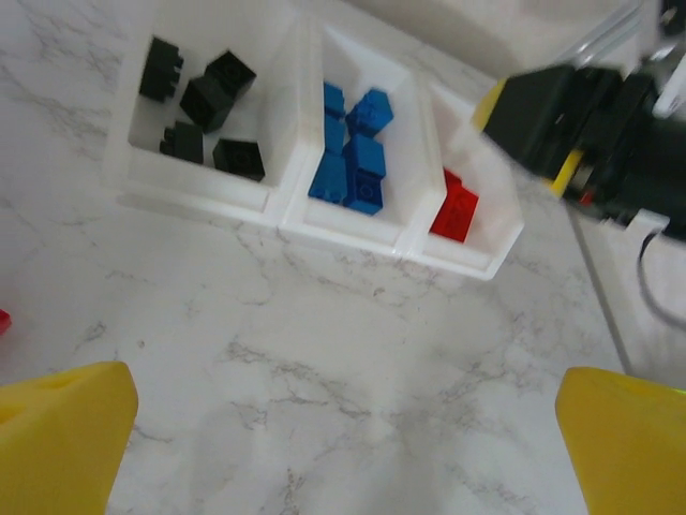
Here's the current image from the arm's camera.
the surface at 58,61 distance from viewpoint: 0.296 m.
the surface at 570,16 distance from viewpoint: 0.646 m.
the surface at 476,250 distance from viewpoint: 0.411 m.
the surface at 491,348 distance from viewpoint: 0.440 m.
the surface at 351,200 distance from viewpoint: 0.376 m.
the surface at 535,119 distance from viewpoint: 0.229 m.
